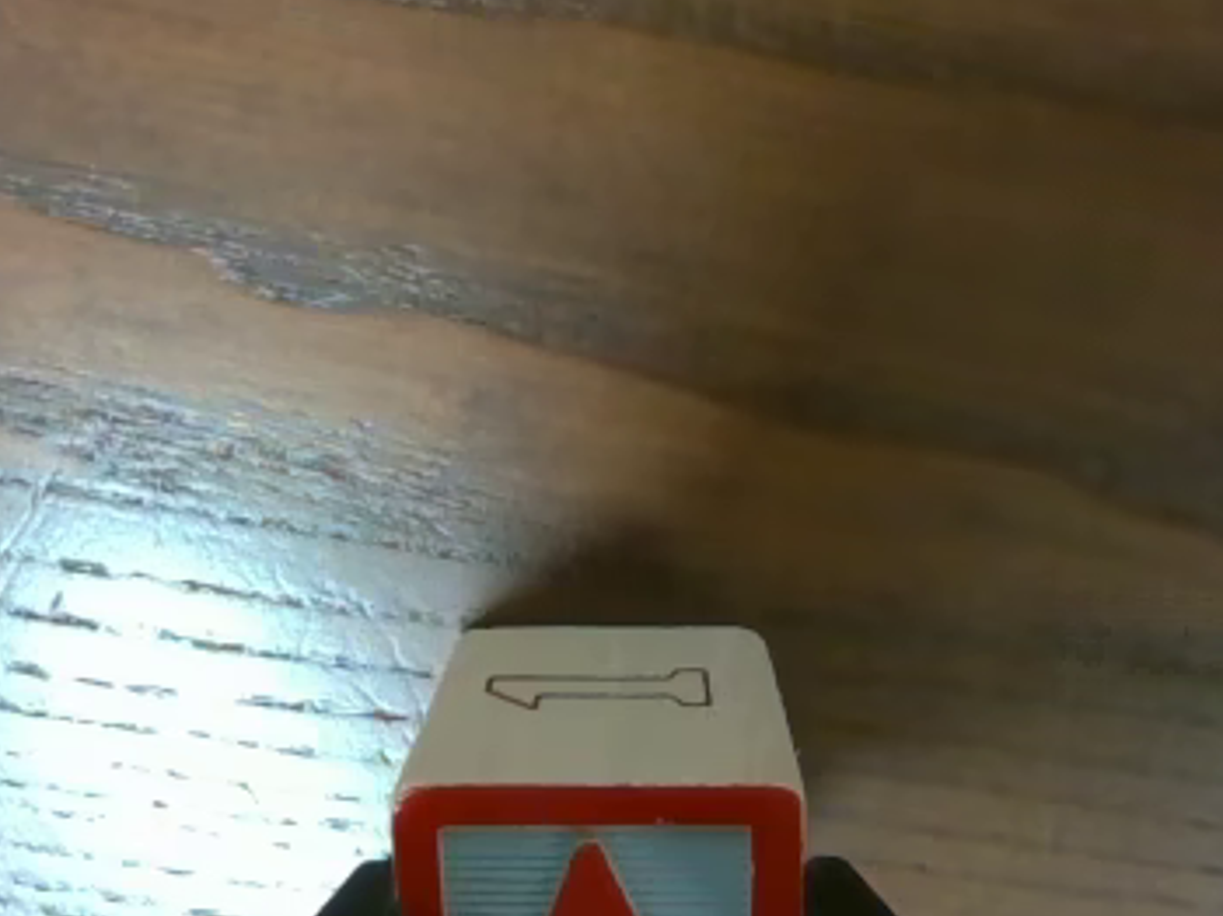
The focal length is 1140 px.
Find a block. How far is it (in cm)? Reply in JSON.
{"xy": [602, 805], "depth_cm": 8.1}
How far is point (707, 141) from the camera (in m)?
0.096
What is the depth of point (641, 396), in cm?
10.2
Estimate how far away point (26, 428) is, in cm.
10.6
